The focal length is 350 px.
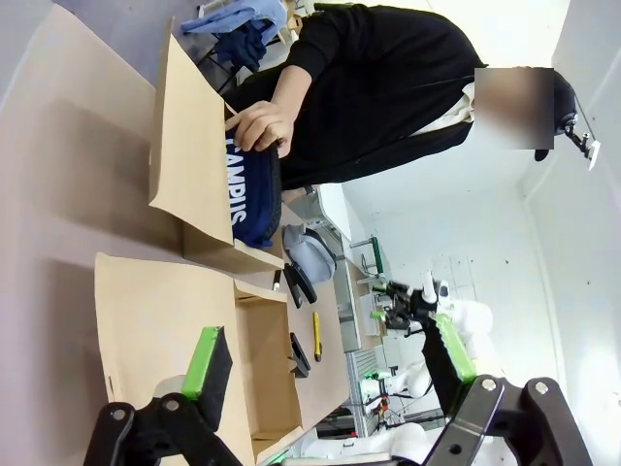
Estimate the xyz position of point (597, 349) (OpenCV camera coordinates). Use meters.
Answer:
(2.638, 1.019, 2.347)

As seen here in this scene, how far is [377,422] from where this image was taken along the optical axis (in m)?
2.231

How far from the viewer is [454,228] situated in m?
3.689

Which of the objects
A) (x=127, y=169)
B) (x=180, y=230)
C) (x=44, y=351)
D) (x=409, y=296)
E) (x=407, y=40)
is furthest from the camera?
(x=409, y=296)

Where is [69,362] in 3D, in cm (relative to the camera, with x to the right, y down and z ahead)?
(-22.7, 11.7, 26.3)

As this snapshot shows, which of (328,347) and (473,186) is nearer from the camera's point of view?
(328,347)

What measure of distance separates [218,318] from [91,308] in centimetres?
14.4

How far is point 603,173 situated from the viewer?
218.1 centimetres

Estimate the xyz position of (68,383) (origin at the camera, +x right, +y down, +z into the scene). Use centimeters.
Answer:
(-22.6, 13.6, 25.4)

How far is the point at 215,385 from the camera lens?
0.366 feet

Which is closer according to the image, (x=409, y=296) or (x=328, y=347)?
(x=409, y=296)

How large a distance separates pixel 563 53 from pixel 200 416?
11.546 feet

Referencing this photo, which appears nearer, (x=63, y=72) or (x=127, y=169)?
(x=63, y=72)

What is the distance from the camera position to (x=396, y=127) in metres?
0.754

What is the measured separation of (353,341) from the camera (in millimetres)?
2193

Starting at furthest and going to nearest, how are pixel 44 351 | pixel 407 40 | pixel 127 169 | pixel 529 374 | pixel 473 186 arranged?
pixel 473 186
pixel 529 374
pixel 407 40
pixel 127 169
pixel 44 351

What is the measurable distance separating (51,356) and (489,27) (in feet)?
9.781

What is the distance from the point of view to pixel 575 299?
272.7 cm

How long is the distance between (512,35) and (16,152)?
3072 mm

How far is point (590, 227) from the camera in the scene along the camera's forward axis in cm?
245.8

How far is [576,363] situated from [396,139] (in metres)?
3.433

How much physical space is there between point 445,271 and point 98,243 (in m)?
3.680

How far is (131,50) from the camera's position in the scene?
4.746ft
